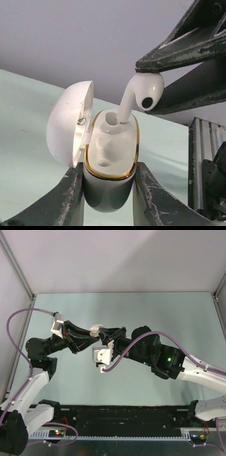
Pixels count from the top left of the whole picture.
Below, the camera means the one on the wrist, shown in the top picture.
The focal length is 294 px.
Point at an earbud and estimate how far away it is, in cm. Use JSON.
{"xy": [146, 91], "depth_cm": 12.9}
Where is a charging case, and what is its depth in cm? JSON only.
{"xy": [111, 172], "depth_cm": 11.9}
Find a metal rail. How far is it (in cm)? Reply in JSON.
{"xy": [197, 165], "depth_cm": 70.4}
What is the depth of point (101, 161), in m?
0.12
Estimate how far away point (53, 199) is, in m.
0.10
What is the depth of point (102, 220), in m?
0.52
